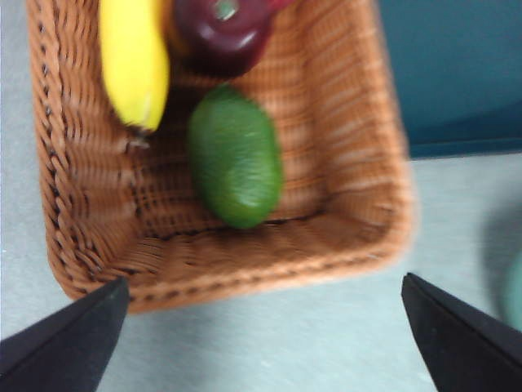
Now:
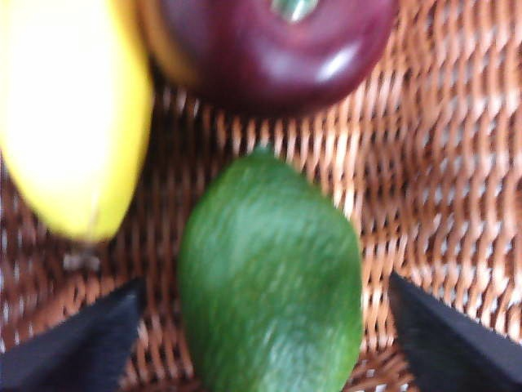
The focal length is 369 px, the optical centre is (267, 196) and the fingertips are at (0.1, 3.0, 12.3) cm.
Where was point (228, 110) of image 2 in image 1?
[203, 72]
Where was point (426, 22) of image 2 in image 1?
[310, 31]
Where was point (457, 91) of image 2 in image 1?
[328, 62]
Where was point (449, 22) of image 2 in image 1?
[318, 28]
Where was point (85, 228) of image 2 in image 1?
[142, 119]
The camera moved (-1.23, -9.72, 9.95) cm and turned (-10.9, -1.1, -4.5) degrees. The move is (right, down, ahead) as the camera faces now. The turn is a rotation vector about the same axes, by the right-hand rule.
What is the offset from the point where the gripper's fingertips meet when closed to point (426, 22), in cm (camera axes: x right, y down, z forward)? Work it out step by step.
In image 1: (310, 31)
Lens distortion: small
Corrected for the turn = (310, 31) rotated by (10.9, 1.1, 4.5) degrees = (340, -58)
Parallax in x = 340 − 426 = -86 px
Pixels from centre = 340 − 267 = 73 px
Depth = (focal length × move right − pixels from centre × move ahead) / parallax = (369 × (-1.23) − 73 × 9.95) / (-86) = (-453.87 − 726.35) / (-86) = -1180.22 / (-86) = 13.7 cm
Right of the camera = (x − centre x) × depth / focal length = (426 − 267) × 13.7 / 369 = 5.9 cm
Down from the camera = (y − centre y) × depth / focal length = (22 − 196) × 13.7 / 369 = -6.5 cm
Offset = (right, down, depth) − fingertips = (5.9, -6.5, 13.7) − (0.1, 3.0, 12.3) = (5.8, -9.5, 1.4) cm
Would the fingertips close on that exact spot? no
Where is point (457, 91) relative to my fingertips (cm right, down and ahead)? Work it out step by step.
In image 1: (328, 62)
Lens distortion: small
Corrected for the turn = (328, 62) rotated by (10.9, 1.1, 4.5) degrees = (356, -19)
Parallax in y = -19 − 91 = -110 px
Pixels from centre = -19 − 196 = -215 px
Depth = (focal length × move down − pixels from centre × move ahead) / parallax = (369 × (-9.72) − (-215) × 9.95) / (-110) = (-3586.68 − (-2139.25)) / (-110) = -1447.43 / (-110) = 13.2 cm
Right of the camera = (x − centre x) × depth / focal length = (457 − 267) × 13.2 / 369 = 6.8 cm
Down from the camera = (y − centre y) × depth / focal length = (91 − 196) × 13.2 / 369 = -3.8 cm
Offset = (right, down, depth) − fingertips = (6.8, -3.8, 13.2) − (0.1, 3.0, 12.3) = (6.7, -6.8, 0.9) cm
Would the fingertips close on that exact spot? no
